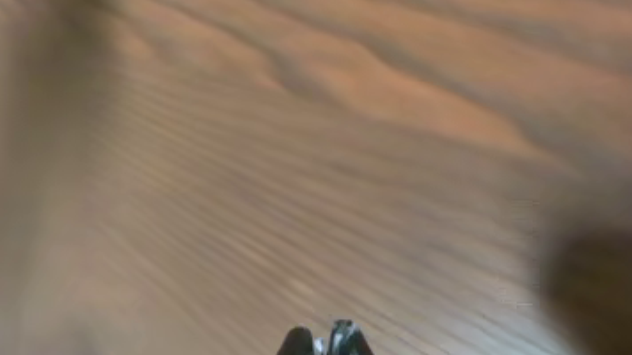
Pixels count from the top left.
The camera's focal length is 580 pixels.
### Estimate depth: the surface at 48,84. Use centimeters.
around 29.9 centimeters

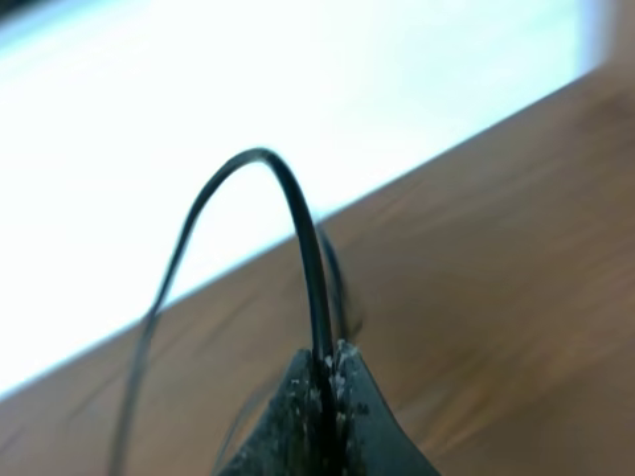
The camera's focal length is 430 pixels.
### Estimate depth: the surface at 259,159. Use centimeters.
around 54.2 centimeters

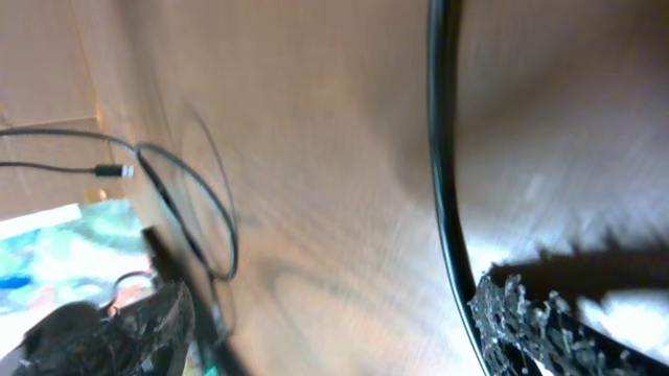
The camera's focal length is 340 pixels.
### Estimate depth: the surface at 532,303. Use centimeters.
around 8.0 centimeters

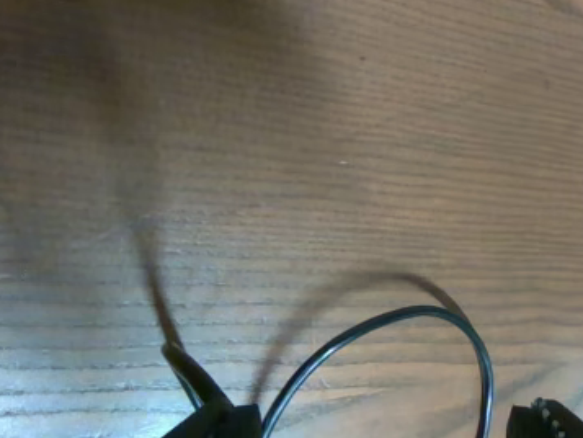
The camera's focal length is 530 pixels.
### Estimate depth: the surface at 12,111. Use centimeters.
around 17.6 centimeters

